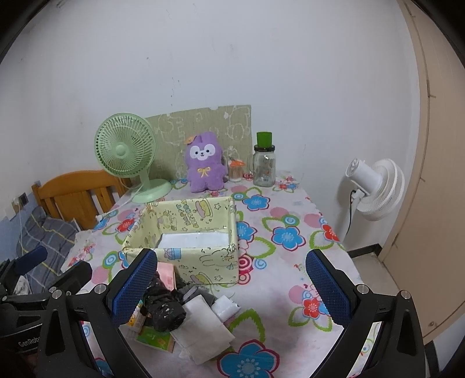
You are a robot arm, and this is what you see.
Is the gripper opening of 0.3 meters wide enough to fit around the purple plush toy near (205,169)? (yes/no)
Yes.

Consider the white floor fan near (380,183). Is the purple plush toy near (205,169) to its right or its left in the image?
Left.

